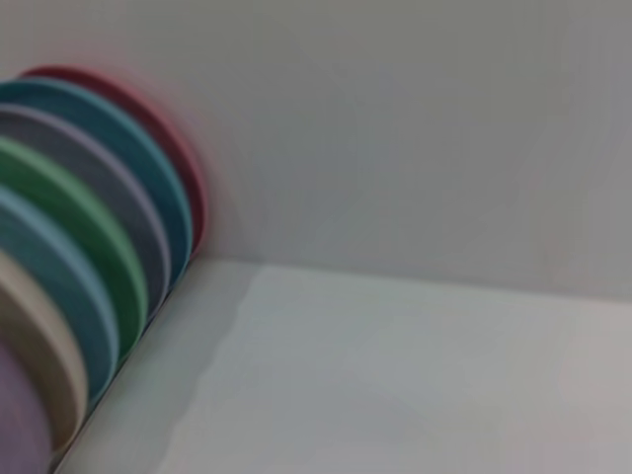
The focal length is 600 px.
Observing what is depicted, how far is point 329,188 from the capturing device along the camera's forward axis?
42.8 cm

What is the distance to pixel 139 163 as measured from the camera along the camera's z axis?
1.283ft

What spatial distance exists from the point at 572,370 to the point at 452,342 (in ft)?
0.245

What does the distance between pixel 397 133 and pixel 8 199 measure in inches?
9.04

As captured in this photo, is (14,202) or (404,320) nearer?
(14,202)

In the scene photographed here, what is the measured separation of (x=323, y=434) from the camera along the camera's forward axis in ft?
1.196

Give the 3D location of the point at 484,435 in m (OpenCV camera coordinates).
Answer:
(0.093, 0.114, 0.347)

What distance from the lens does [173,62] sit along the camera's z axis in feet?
1.332

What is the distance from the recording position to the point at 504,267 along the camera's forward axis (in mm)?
425

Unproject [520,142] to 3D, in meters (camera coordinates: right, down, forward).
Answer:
(0.122, -0.059, 0.370)

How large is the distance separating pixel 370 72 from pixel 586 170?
14.6cm

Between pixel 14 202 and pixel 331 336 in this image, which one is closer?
pixel 14 202

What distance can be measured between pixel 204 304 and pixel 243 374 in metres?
0.084

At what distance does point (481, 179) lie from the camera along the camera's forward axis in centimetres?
38.8

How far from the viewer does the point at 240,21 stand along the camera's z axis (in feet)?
1.229

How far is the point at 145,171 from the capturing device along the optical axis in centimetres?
39.4

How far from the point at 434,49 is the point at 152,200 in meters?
0.202

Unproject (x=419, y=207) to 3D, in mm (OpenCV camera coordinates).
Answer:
(67, -21, 416)

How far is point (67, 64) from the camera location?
0.423 m

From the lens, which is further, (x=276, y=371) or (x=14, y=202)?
(x=276, y=371)

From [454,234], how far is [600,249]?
0.094 m
